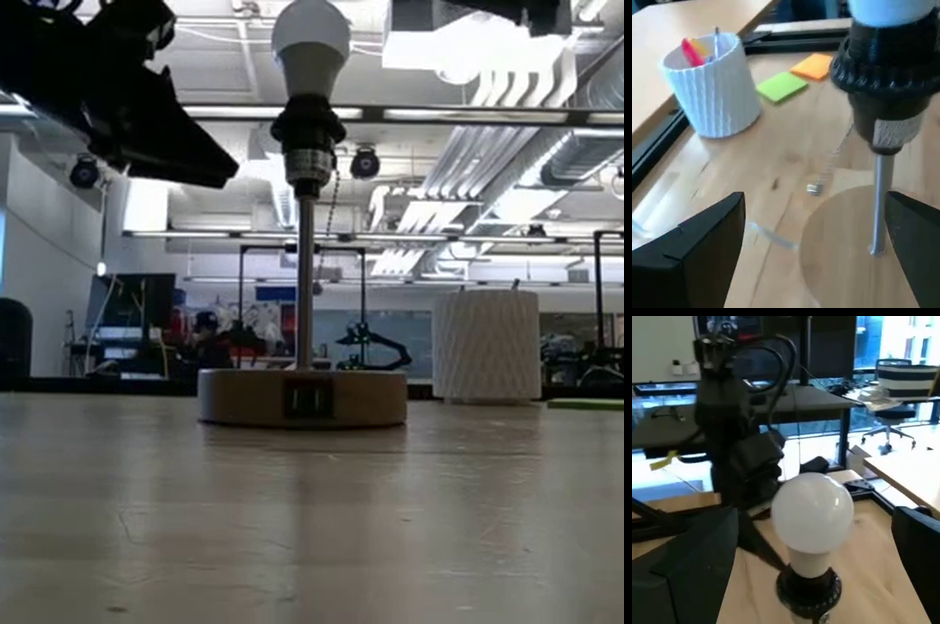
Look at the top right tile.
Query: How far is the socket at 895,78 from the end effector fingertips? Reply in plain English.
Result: The separation between the fingertips and the socket at 895,78 measures 57 mm.
